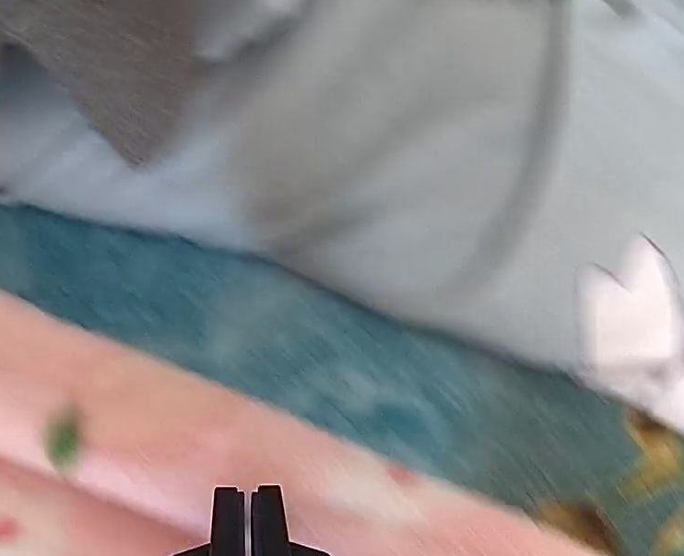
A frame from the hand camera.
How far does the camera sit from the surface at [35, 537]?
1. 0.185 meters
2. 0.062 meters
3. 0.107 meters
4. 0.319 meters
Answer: 3.
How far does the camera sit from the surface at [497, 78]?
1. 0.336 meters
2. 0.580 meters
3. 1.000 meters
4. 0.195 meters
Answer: 4.
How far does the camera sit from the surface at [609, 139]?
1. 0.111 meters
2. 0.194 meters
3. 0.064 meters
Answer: 2.
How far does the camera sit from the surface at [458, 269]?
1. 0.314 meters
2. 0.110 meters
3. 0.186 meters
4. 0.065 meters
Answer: 3.
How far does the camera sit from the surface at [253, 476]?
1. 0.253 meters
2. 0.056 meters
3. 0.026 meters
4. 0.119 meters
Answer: 4.
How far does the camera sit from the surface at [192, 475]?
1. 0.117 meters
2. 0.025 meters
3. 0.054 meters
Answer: 1.
